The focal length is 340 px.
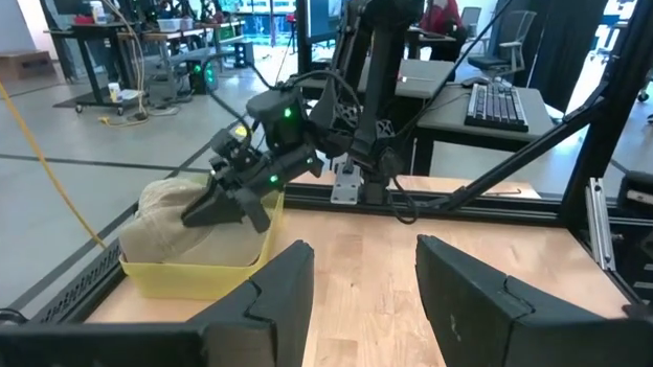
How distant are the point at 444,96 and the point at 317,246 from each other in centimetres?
87.5

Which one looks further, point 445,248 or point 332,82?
point 332,82

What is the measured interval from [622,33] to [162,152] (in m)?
3.331

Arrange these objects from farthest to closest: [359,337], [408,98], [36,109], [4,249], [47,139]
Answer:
[36,109] → [47,139] → [4,249] → [408,98] → [359,337]

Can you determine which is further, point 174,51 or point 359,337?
point 174,51

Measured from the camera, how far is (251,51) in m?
5.119

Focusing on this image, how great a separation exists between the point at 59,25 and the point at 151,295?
4.660m

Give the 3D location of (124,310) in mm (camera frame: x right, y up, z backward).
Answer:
(-271, -169, -451)

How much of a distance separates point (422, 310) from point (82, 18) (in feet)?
15.526

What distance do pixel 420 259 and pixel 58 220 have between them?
2756mm

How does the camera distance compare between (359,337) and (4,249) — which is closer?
(359,337)

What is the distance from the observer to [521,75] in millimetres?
4010

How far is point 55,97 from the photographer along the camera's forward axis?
4.711 metres

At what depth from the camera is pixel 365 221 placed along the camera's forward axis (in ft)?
2.097

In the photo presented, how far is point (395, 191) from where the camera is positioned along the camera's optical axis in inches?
27.59

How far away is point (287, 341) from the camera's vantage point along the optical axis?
0.224 feet

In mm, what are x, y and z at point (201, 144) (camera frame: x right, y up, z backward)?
(-1229, 381, -3341)

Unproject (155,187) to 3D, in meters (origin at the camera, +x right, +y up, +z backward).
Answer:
(-0.240, -0.006, -0.475)

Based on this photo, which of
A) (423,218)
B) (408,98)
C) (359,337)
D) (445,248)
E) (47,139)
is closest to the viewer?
(445,248)

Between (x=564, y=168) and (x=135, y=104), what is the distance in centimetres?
477.7

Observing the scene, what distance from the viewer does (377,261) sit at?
537mm

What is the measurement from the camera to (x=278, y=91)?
0.471 m

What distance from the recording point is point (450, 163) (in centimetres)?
253.3
